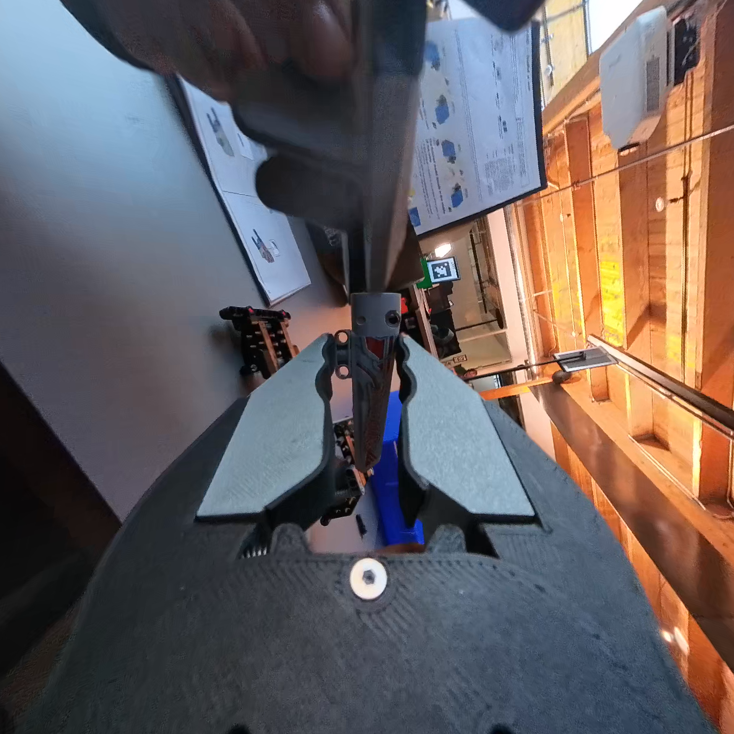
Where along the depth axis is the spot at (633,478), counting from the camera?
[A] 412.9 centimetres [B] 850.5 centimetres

A

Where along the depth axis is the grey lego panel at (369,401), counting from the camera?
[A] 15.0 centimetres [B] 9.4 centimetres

A

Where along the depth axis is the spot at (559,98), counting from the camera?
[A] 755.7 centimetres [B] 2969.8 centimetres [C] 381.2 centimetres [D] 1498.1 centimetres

C

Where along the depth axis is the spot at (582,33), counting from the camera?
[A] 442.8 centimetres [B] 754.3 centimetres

A

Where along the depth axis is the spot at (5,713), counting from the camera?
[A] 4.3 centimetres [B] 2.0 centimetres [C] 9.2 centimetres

C

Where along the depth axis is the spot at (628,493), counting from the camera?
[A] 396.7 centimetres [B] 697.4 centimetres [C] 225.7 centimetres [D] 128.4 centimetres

A

